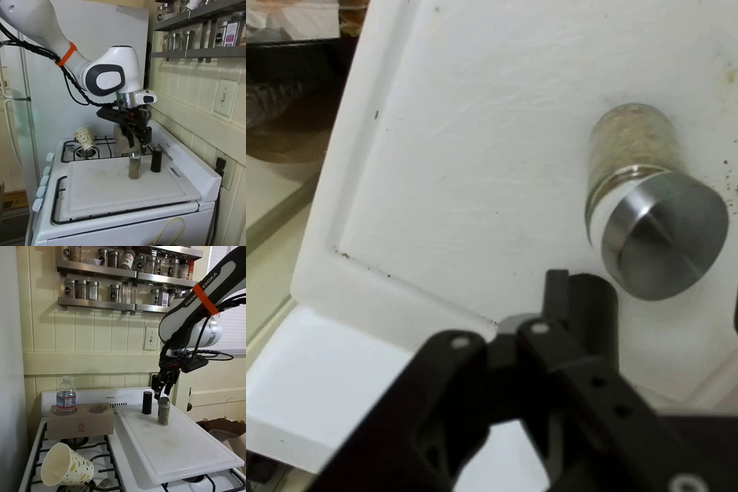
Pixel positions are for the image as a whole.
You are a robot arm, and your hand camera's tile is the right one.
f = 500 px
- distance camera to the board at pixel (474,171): 11 inches
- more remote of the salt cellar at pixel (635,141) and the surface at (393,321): the surface at (393,321)
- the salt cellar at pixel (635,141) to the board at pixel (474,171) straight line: 4 inches
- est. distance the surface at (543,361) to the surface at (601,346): 6 inches
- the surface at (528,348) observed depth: 5 inches
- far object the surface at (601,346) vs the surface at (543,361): the surface at (601,346)
